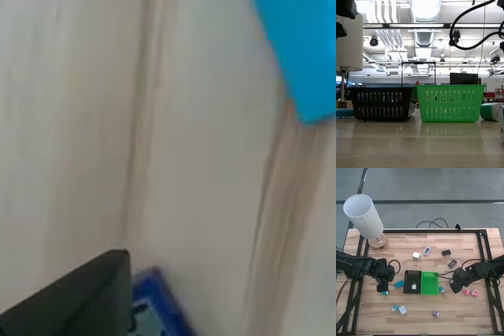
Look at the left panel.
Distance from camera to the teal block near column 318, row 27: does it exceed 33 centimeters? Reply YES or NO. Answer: NO
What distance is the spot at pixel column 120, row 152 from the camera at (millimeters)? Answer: Close to 241 millimeters.
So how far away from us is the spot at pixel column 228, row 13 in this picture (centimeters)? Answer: 22.7 centimeters from the camera.
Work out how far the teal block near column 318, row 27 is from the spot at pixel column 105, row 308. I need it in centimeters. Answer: approx 15.1 centimeters
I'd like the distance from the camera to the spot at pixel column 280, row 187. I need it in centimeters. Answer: I'd estimate 23.3 centimeters.
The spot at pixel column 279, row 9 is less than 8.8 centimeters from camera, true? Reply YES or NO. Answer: NO
